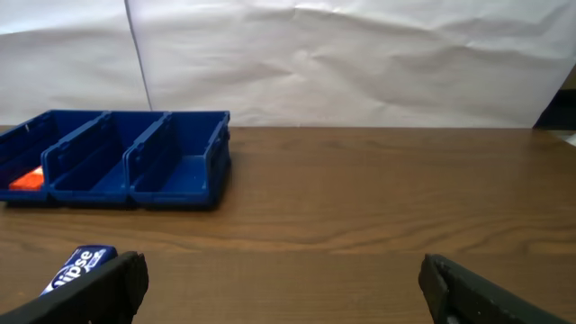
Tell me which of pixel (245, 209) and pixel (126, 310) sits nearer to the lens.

pixel (126, 310)

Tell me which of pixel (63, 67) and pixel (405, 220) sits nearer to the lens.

pixel (405, 220)

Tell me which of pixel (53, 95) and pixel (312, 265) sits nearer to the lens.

pixel (312, 265)

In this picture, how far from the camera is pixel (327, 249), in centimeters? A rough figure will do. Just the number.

34

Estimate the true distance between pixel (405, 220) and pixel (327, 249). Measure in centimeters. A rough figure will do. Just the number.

12

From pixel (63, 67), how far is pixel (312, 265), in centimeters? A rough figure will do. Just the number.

62

